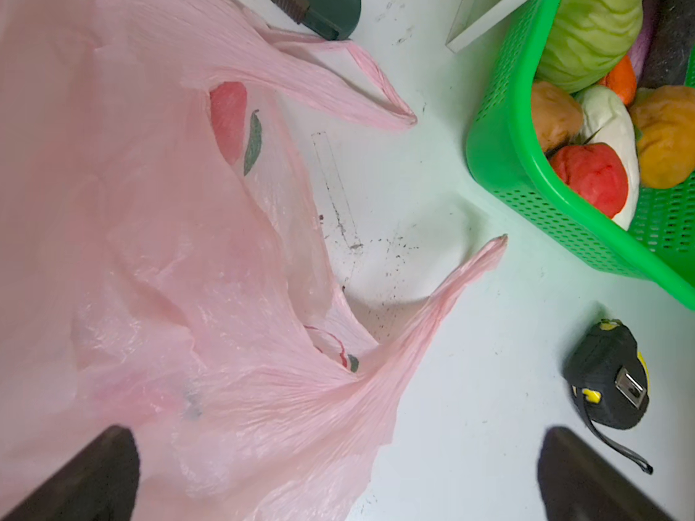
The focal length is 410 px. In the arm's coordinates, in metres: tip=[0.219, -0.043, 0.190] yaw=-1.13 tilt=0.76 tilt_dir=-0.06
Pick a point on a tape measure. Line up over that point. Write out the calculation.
Tape measure: at (606, 372)
Going straight down, the gripper lands at: (225, 365)
Gap right in the picture ≈ 0.309 m
Gap up in the picture ≈ -0.025 m
Picture right, in the arm's axes = (cos(yaw), sin(yaw)) = (cos(-1.13), sin(-1.13)) = (0.427, -0.904)
Picture up, in the arm's axes = (-sin(yaw), cos(yaw)) = (0.904, 0.427)
Move = gap right * picture right + gap up * picture up = 0.309 * (0.427, -0.904) + (-0.025) * (0.904, 0.427) = (0.109, -0.290) m
New position = tip + move = (0.219, -0.043) + (0.109, -0.290) = (0.328, -0.333) m
Length of the move = sqrt(0.109^2 + (-0.290)^2) = 0.310 m
Already lined up (within 0.02 m)? 0.310 >= 0.02, so no
